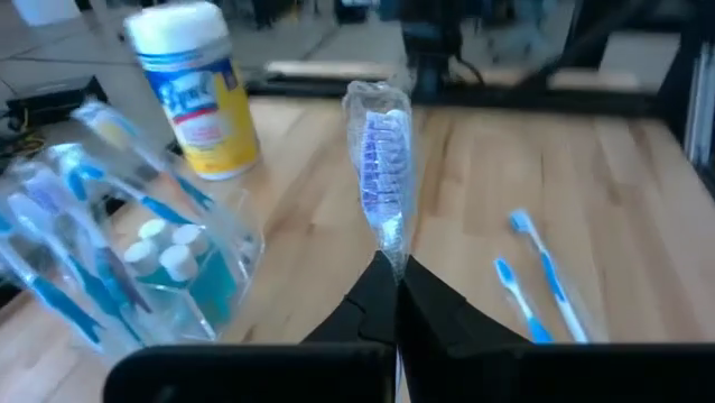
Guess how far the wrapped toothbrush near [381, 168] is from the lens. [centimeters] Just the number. 10.2
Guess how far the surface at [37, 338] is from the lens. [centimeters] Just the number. 35.3
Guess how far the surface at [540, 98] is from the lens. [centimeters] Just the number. 59.2
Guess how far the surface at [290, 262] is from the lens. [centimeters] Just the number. 39.9
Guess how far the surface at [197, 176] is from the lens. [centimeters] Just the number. 53.6
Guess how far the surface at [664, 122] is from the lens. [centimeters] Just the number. 53.7
